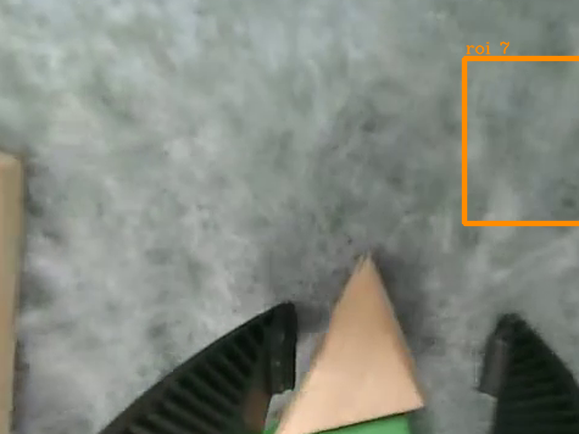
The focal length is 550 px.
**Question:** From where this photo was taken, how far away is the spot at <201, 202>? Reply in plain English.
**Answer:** It's about 107 mm away.

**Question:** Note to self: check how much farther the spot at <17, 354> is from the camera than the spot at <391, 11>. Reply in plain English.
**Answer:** That's about 34 mm.

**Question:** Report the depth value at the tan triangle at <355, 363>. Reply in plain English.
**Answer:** It's about 112 mm away.

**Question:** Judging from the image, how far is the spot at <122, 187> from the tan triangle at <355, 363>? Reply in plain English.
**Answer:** That's roughly 58 mm.

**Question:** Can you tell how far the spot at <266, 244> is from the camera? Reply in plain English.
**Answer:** 109 mm, roughly.

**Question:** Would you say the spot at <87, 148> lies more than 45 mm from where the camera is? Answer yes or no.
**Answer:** Yes.

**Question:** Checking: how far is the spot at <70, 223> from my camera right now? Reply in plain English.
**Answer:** Around 111 mm.

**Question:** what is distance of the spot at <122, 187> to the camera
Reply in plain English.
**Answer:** Roughly 107 mm.

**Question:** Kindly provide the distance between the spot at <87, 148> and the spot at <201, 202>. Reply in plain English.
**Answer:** Best guess: 23 mm.

